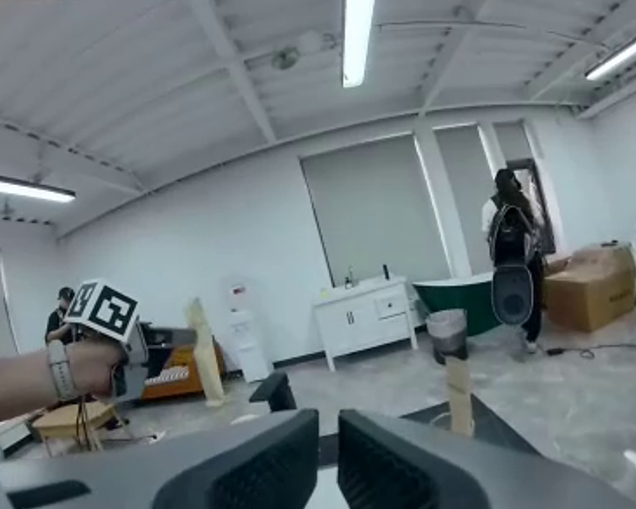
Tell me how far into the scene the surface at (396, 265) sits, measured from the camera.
~11 feet.
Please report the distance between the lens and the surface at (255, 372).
~9 feet.
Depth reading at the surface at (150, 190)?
~11 feet.
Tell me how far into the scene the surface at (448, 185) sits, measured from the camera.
~10 feet.
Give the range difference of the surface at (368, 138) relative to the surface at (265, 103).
~2 feet.
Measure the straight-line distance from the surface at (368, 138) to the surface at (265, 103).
~5 feet.
